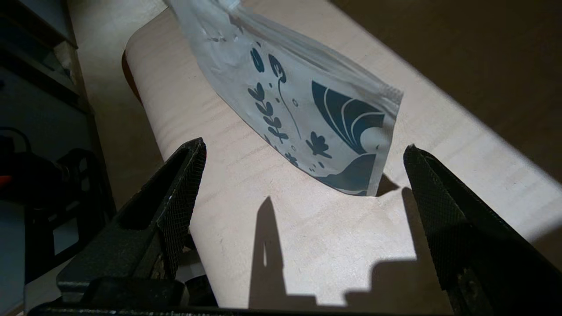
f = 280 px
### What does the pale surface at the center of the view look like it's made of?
Light wood or wood laminate

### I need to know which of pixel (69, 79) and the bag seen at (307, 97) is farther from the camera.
pixel (69, 79)

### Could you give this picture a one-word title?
Reaching

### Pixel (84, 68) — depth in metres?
1.804 metres

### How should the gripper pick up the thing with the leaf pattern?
Pinch it gently by an edge so it doesn't get crushed or torn.

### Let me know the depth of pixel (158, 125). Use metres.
0.253 metres

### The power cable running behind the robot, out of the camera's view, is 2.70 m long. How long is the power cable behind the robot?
The power cable behind the robot is 2.70 m long.

